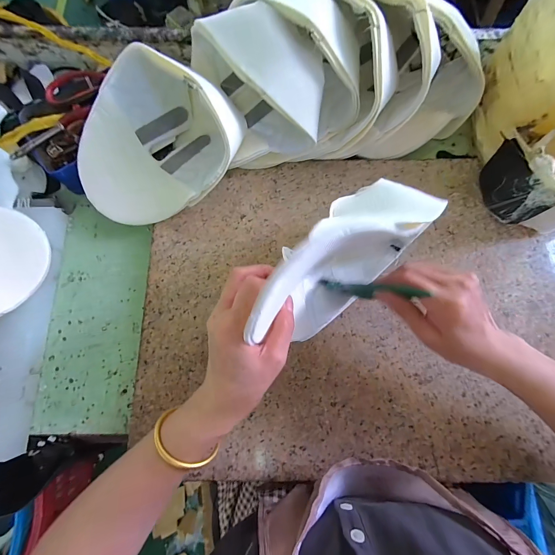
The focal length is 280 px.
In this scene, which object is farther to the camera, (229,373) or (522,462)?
(522,462)

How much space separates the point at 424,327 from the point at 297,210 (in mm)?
210

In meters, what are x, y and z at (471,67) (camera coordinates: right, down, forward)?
(0.248, -0.269, 0.357)

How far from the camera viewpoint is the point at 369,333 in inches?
13.06

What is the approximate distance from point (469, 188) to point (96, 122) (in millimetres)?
488

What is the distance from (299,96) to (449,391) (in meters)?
0.375

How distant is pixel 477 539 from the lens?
8.11 inches

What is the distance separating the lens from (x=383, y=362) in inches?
12.68

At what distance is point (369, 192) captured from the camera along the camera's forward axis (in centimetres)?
29.0

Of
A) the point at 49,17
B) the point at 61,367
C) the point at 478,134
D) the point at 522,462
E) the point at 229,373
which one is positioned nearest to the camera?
the point at 229,373

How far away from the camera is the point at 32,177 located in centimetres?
38.8

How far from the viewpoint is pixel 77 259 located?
376 millimetres

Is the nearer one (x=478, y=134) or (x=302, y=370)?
(x=302, y=370)

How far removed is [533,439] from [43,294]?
585mm

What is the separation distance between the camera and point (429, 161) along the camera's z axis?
15.08 inches

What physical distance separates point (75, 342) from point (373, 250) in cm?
38.3

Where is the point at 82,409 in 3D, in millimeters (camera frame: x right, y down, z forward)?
(-232, 158, 333)

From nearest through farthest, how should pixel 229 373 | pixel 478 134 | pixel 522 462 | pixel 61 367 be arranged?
pixel 229 373, pixel 522 462, pixel 61 367, pixel 478 134

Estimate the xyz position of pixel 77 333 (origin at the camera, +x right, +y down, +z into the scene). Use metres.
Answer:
(-0.253, 0.071, 0.353)

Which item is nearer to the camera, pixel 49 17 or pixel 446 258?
pixel 446 258

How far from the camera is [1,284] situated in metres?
0.313

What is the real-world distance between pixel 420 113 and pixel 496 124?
93 millimetres

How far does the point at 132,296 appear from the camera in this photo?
1.204ft
